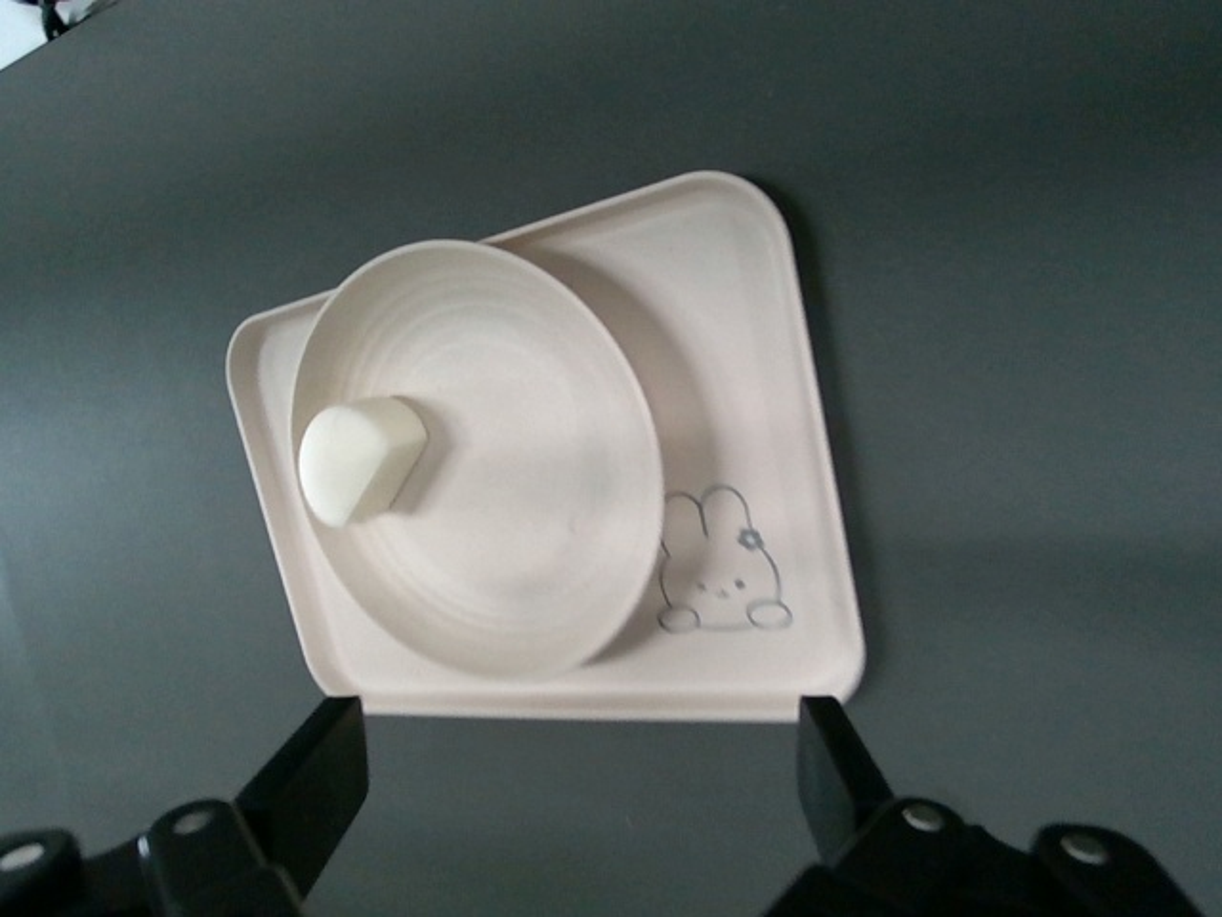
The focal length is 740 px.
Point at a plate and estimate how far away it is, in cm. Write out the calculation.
Pixel: (506, 562)
Opposite edges: (423, 244), (534, 677)
Span in pixels = √((534 − 423)² + (677 − 244)²) = 447 px
Actual span ≈ 20.1 cm
Depth = focal length × actual span / span in pixels = 740 × 20.1 / 447 = 33.3 cm
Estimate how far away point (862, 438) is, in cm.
28.0
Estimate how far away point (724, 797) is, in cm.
33.6
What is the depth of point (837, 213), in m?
0.268
